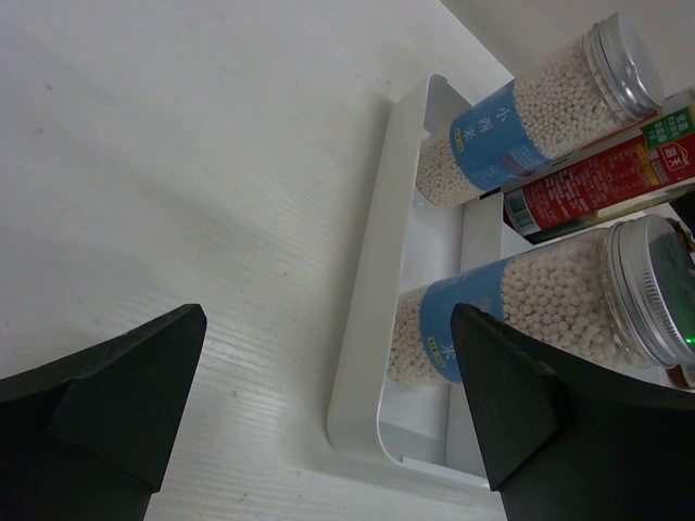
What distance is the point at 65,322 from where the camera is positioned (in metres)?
0.17

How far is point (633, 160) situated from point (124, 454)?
0.31 m

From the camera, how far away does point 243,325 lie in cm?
21.2

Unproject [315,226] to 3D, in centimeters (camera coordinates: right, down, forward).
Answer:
(-1.5, -2.4, 25.7)

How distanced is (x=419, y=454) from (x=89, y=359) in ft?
0.69

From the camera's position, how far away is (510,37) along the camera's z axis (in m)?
0.50

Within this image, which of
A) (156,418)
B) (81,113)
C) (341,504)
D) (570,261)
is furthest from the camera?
(341,504)

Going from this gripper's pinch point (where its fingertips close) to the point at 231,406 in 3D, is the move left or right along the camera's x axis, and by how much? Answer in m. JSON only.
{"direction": "left", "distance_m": 0.045}

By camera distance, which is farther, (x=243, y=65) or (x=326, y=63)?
(x=326, y=63)

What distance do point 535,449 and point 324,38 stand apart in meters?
0.31

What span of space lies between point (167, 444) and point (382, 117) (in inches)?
10.93

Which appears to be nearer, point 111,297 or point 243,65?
point 111,297

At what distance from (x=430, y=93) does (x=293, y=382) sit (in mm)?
234

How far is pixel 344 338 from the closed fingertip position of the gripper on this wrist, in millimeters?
94

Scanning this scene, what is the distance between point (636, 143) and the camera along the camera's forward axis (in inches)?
10.33

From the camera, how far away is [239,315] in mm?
212

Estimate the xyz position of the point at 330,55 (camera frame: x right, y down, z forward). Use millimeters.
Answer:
(-7, -156, 313)

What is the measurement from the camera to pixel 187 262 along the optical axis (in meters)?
0.20

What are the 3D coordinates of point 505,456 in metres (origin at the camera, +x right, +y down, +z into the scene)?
(0.041, 0.046, 0.102)

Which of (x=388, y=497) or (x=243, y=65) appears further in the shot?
(x=243, y=65)

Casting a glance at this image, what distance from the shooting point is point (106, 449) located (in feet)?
0.30

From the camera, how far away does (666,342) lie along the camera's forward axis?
0.15m

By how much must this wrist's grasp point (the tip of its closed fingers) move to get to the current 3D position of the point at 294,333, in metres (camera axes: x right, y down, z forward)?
(-0.019, 0.020, 0.078)

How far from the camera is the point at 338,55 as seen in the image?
1.043ft

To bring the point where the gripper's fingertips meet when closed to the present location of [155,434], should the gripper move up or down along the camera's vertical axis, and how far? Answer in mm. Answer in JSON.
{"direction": "down", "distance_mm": 29}

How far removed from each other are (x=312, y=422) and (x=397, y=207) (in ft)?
0.43

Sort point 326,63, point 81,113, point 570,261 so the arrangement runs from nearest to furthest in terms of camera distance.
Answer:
1. point 570,261
2. point 81,113
3. point 326,63
